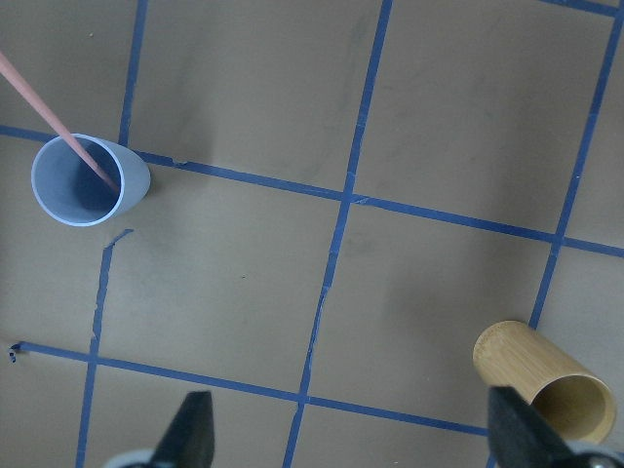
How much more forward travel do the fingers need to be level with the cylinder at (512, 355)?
27.6 cm
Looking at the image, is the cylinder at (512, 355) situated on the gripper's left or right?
right
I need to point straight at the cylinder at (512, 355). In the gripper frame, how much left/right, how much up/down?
right 18.2 cm / down 9.2 cm
